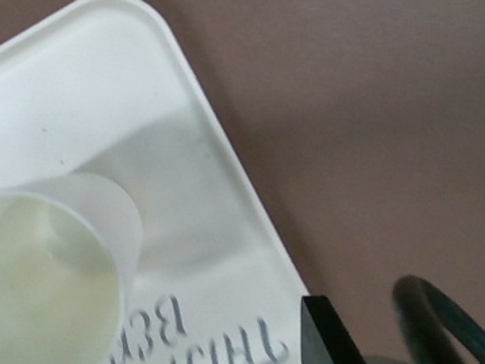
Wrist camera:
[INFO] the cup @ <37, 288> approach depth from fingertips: 3 inches
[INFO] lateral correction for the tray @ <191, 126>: Right
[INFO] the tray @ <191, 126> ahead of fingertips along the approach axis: 4 inches
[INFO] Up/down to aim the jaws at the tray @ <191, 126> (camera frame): Up
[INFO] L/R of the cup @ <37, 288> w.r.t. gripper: Left
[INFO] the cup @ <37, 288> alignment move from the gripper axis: Left by 2 inches, down by 1 inch
